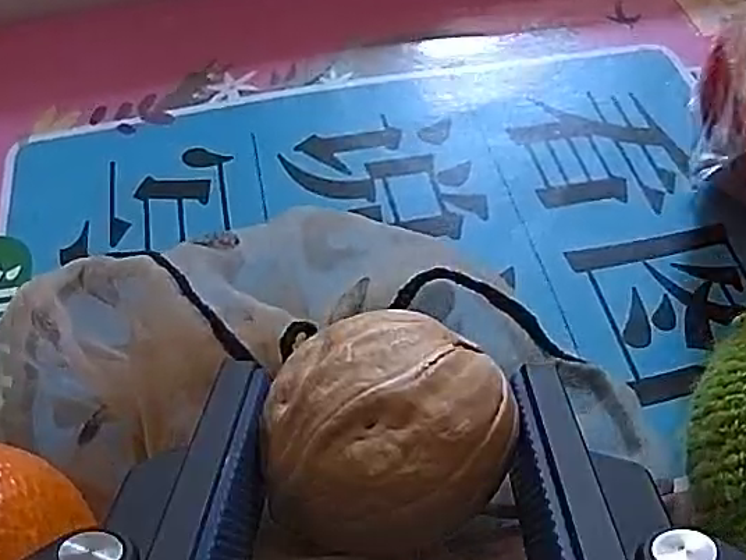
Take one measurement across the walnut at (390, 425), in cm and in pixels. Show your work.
Actual size ~ 3.2 cm
Edges: (377, 557), (402, 310)
Size in the image = sqrt((402 - 377)**2 + (557 - 310)**2) = 248 px
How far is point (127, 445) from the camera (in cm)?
11.1
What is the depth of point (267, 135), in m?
0.193
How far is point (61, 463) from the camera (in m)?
0.110
